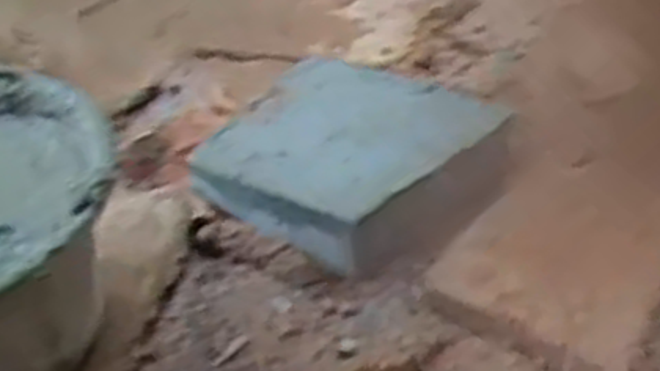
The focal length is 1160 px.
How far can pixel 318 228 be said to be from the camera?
40.25 inches

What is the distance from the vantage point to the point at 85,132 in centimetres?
85.8

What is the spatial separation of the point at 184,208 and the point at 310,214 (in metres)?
0.126

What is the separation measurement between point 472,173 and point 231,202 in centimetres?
21.9

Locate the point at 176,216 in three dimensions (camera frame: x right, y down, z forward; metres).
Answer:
(-0.142, 0.028, 1.073)

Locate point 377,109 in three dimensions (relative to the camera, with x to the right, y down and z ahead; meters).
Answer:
(0.045, -0.072, 1.091)

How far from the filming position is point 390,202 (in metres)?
1.002

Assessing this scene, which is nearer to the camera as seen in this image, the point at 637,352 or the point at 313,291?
the point at 637,352

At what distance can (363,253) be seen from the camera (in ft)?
3.310

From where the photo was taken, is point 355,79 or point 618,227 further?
point 355,79

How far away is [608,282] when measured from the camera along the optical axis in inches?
37.31

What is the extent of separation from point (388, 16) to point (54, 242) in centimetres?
71.2

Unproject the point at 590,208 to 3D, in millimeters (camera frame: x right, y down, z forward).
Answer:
(226, 20, 1006)

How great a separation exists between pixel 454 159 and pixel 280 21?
457 millimetres

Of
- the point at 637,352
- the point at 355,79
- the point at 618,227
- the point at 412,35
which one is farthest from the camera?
the point at 412,35

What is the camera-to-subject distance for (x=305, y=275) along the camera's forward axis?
1.019m

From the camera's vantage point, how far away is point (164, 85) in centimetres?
135.6

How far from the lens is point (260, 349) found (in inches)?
37.58

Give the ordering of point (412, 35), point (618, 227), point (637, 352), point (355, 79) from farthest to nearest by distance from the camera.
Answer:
1. point (412, 35)
2. point (355, 79)
3. point (618, 227)
4. point (637, 352)

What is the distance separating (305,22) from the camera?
54.97 inches

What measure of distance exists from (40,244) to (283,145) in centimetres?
34.5

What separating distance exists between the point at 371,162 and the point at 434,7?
0.409 meters

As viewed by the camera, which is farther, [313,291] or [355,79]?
[355,79]
